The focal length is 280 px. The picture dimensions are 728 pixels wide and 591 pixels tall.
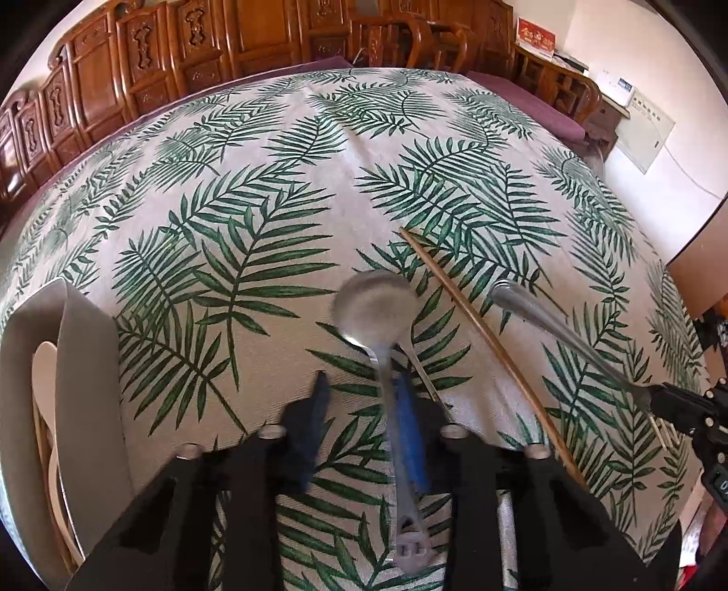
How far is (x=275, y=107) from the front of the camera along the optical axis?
27.4 centimetres

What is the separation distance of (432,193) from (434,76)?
420 mm

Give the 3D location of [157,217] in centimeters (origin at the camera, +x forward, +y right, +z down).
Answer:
(18.0, -17.4, -7.7)

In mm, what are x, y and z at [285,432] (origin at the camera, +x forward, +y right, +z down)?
(78, -24, 38)

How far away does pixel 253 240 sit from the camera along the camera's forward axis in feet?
0.55

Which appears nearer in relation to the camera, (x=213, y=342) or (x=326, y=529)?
(x=326, y=529)

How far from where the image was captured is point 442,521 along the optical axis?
0.10 meters

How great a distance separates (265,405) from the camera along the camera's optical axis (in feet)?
0.40

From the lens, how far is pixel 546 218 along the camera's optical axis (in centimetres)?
19.8

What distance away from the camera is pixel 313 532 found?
9.6cm

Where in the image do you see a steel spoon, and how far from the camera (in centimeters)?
(376, 305), 14.1 centimeters

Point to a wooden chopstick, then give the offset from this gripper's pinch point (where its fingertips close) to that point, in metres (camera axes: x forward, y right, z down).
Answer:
(492, 340), offset (0.012, 0.071, -0.018)

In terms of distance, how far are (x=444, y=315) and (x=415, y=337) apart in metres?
0.02

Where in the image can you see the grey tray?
(86, 364)

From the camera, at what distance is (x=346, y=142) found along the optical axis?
0.23m

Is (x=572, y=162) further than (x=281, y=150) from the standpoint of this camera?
Yes

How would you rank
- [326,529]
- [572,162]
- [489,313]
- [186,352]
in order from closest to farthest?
[326,529] → [186,352] → [489,313] → [572,162]

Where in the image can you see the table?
[272, 191]

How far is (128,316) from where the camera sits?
0.14 m

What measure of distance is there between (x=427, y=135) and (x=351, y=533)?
0.33 m

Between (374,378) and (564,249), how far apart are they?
18.7cm
